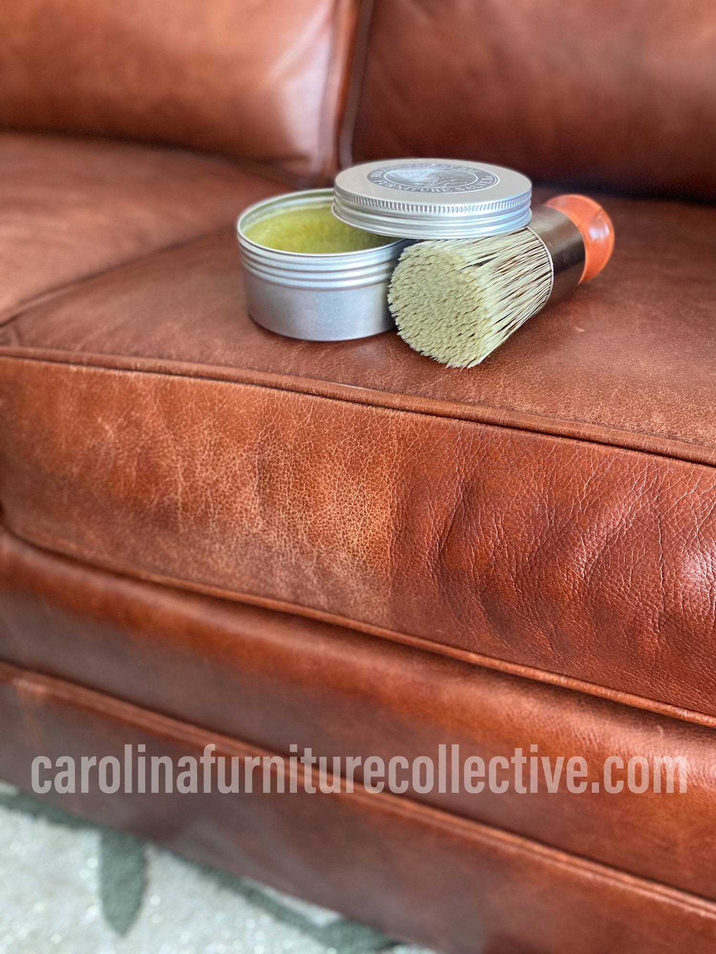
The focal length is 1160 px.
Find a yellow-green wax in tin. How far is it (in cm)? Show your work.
Pixel: (311, 233)
Edge pixels: (248, 227), (393, 238)
Apparent size = √((393 − 248)² + (238 − 227)²) = 145 px
Real size ≈ 6.9 cm
Distance = focal length × real size / apparent size = 1160 × 6.9 / 145 = 55.2 cm
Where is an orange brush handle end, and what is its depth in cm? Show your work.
Pixel: (588, 230)
Edge pixels: (573, 194), (603, 266)
Apparent size = √((603 − 573)² + (266 − 194)²) = 78 px
Real size ≈ 3.7 cm
Distance = focal length × real size / apparent size = 1160 × 3.7 / 78 = 55.0 cm
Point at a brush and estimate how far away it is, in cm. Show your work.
Pixel: (495, 280)
Edge pixels: (398, 328), (610, 223)
Apparent size = √((610 − 398)² + (328 − 223)²) = 237 px
Real size ≈ 10.1 cm
Distance = focal length × real size / apparent size = 1160 × 10.1 / 237 = 49.4 cm
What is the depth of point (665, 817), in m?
0.490
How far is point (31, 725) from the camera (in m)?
0.659
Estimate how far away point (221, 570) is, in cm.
53.5
